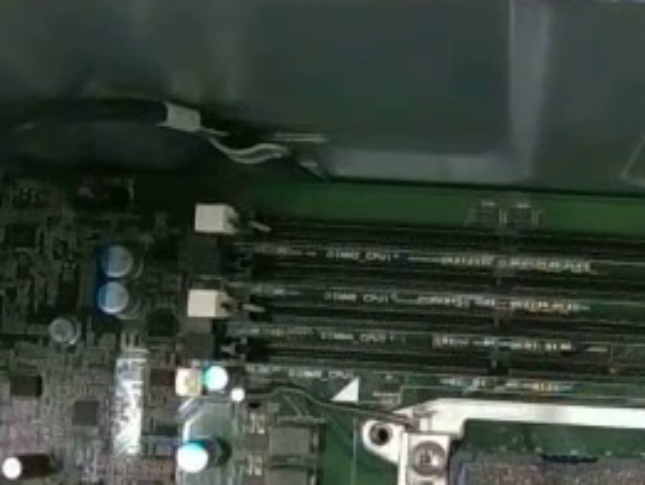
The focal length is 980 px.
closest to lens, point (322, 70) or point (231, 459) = point (322, 70)
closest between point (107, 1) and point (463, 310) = point (107, 1)
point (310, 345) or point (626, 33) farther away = point (310, 345)
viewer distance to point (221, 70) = 7.0 inches
